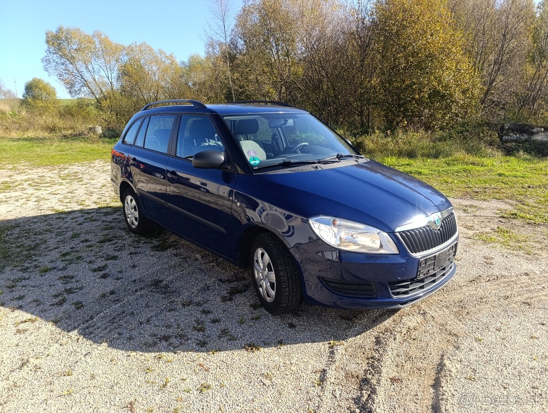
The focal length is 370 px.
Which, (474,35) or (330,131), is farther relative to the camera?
(474,35)

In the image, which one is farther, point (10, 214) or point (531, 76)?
point (531, 76)

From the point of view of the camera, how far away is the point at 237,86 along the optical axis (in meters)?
21.5

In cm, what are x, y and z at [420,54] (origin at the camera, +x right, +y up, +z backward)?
(574, 594, -1445)

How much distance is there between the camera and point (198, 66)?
28188mm

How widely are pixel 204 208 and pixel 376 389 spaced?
2339mm

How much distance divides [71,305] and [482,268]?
4447mm

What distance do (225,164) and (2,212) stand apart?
20.0 feet

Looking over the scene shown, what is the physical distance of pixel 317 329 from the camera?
10.4 feet

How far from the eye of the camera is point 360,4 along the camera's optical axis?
15.0 m

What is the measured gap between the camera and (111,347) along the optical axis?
2969 millimetres

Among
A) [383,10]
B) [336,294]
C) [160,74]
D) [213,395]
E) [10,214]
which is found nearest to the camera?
[213,395]

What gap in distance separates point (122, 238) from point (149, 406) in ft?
12.0

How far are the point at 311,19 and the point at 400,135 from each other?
7.29m

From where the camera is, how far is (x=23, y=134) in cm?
2594

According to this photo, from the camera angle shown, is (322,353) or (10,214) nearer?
(322,353)

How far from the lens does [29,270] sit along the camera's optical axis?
4.50m

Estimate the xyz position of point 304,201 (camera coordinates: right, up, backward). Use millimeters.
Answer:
(251, 41, -3002)

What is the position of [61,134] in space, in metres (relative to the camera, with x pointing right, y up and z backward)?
(-14.65, 4.95, -25.47)

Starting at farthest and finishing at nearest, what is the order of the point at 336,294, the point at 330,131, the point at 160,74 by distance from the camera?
the point at 160,74 → the point at 330,131 → the point at 336,294

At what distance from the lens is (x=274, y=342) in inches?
118

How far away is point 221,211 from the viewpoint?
3650mm

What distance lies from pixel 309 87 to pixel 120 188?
13.8m
